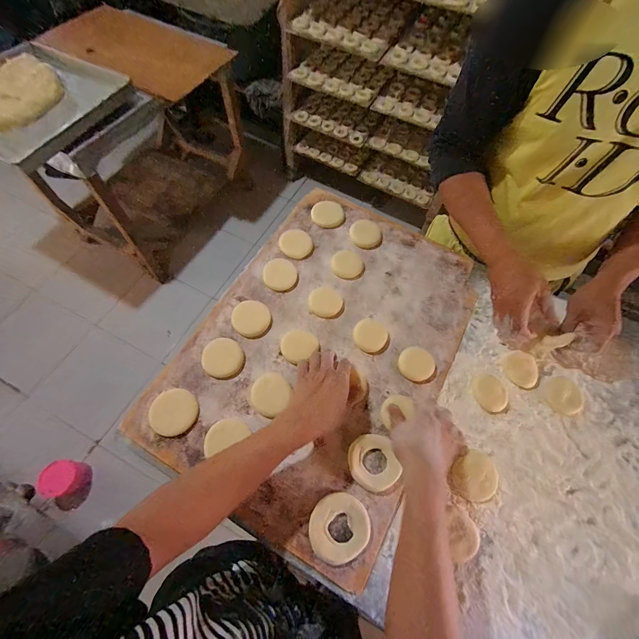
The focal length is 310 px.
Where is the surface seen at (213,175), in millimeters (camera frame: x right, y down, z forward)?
(-612, -832, 1803)

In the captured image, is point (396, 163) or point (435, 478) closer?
point (435, 478)

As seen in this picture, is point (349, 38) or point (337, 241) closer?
point (337, 241)

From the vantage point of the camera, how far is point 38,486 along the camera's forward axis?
118.4cm

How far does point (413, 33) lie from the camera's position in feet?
4.47

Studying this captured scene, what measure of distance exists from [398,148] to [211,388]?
150.7 centimetres

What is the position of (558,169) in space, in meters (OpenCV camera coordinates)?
(0.378, -0.237, 0.495)

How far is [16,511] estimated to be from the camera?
114.5 cm

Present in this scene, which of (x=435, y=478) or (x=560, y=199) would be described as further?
(x=560, y=199)

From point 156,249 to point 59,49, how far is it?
826mm

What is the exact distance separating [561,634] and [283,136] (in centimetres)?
205.8

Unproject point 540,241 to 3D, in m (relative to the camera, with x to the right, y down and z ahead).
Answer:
(0.408, -0.144, 0.576)

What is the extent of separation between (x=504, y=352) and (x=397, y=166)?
1428 mm

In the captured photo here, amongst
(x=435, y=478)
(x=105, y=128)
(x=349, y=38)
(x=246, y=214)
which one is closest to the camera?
(x=435, y=478)

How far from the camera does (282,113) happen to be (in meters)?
1.70

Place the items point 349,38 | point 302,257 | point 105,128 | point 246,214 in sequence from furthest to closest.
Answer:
point 246,214
point 349,38
point 105,128
point 302,257

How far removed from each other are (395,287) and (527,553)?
471mm

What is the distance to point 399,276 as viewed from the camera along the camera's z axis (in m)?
0.64

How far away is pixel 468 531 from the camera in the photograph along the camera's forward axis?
1.482 ft

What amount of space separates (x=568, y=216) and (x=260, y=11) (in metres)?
1.73

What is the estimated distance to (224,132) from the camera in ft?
5.47

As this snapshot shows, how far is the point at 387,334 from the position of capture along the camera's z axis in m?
0.57

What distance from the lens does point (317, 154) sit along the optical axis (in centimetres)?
179.9
